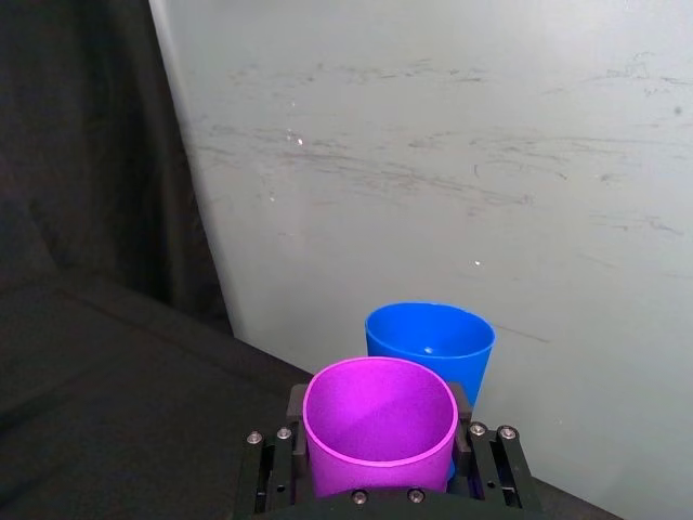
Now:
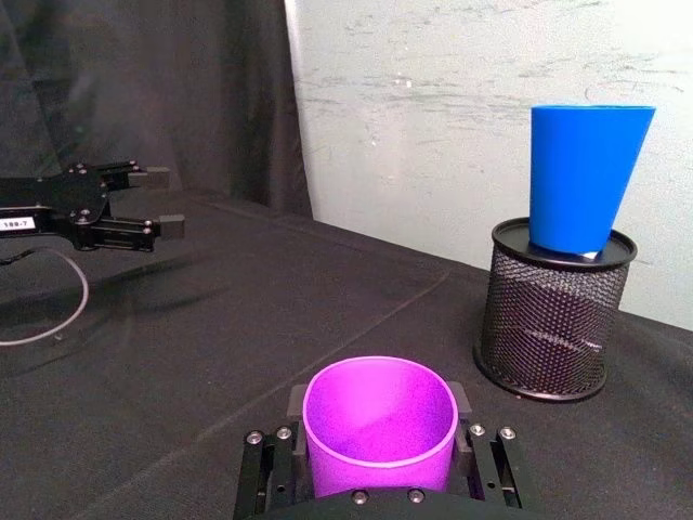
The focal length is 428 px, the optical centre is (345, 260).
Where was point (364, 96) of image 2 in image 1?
[257, 150]
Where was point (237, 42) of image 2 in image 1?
[103, 98]
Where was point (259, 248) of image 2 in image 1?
[116, 381]
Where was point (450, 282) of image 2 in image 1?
hidden
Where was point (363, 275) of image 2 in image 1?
[227, 426]
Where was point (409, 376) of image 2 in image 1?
moved
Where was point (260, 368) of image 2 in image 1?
out of view
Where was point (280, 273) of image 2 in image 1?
[130, 431]
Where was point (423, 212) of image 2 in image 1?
[329, 274]
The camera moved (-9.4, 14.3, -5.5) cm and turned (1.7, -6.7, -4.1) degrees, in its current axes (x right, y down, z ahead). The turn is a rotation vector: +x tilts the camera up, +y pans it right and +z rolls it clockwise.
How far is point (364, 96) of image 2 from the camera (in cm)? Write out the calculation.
In image 1: (257, 150)
Lens distortion: small
Without the rotation = (257, 150) rotated by (-1.7, 6.7, 4.1) degrees = (316, 161)
Shift in y = 161 − 96 = 65 px
Pixels from centre = 161 − 260 = -99 px
Depth = (focal length × move down − pixels from centre × move ahead) / shift = (428 × 14.3 − (-99) × (-5.5)) / 65 = (6120.4 − 544.5) / 65 = 5575.9 / 65 = 85.8 cm
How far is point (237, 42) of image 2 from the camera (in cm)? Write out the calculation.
In image 1: (103, 98)
Lens distortion: small
Without the rotation = (103, 98) rotated by (-1.7, 6.7, 4.1) degrees = (178, 107)
Shift in y = 107 − 42 = 65 px
Pixels from centre = 107 − 260 = -153 px
Depth = (focal length × move down − pixels from centre × move ahead) / shift = (428 × 14.3 − (-153) × (-5.5)) / 65 = (6120.4 − 841.5) / 65 = 5278.9 / 65 = 81.2 cm
